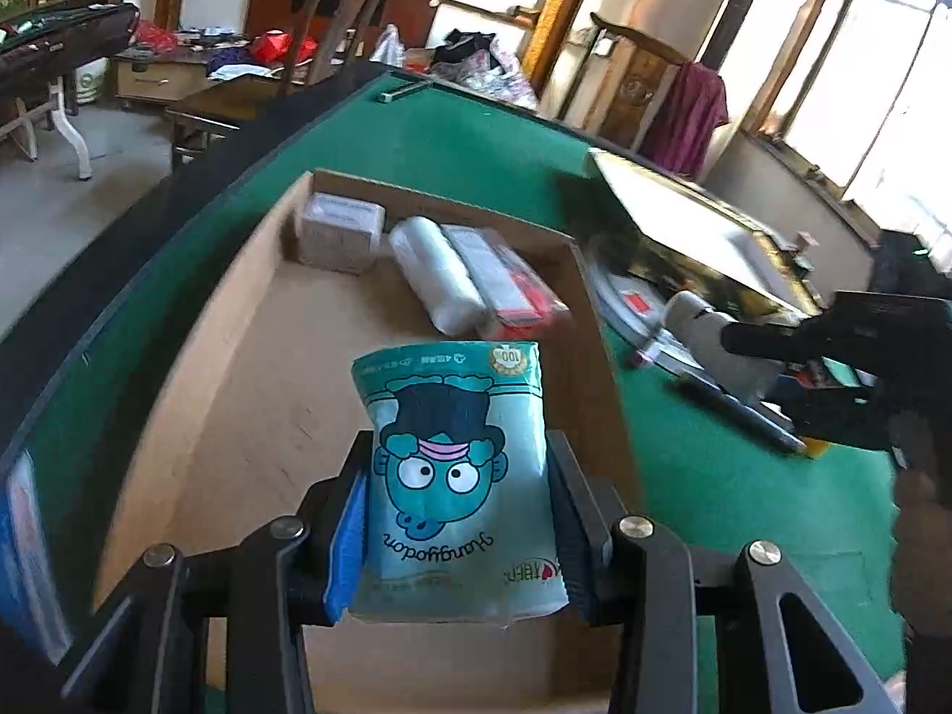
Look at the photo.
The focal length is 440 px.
How wide is the teal cartoon pouch at [460, 533] from the gripper's point of view?
The width across the teal cartoon pouch at [460, 533] works out to 0.041 m.
When you look at this photo, can you tell me which of the two, the cardboard tray at [260, 413] or the teal cartoon pouch at [460, 533], is positioned farther away from the camera that took it?
Depth comparison of the cardboard tray at [260, 413] and the teal cartoon pouch at [460, 533]: the farther is the cardboard tray.
